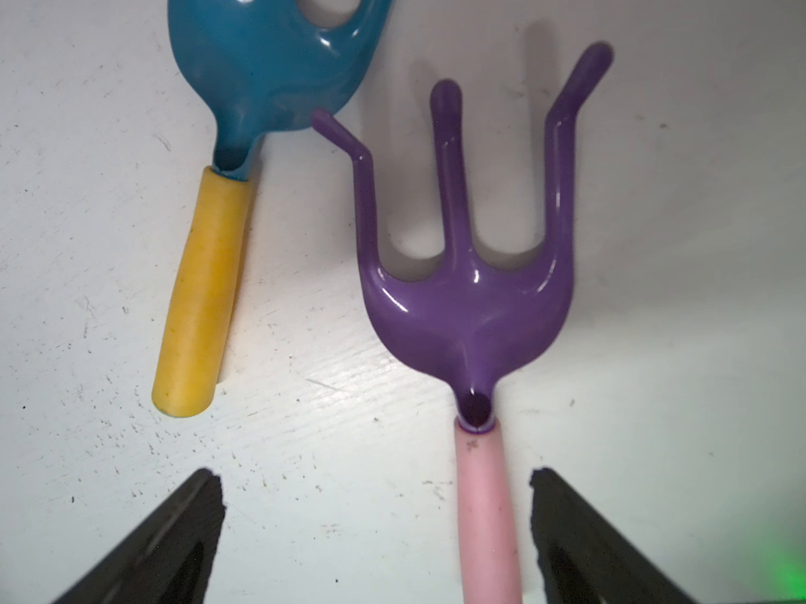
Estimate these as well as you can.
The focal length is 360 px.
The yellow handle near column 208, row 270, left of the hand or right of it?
Left
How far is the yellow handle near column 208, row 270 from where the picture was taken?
Approximately 135 mm
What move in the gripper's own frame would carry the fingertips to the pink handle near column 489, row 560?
Right by 47 mm, down by 69 mm and forward by 20 mm
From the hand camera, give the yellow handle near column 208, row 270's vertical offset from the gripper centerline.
Up by 30 mm
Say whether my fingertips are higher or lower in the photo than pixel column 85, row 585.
Higher
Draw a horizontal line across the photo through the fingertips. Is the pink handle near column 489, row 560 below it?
Yes
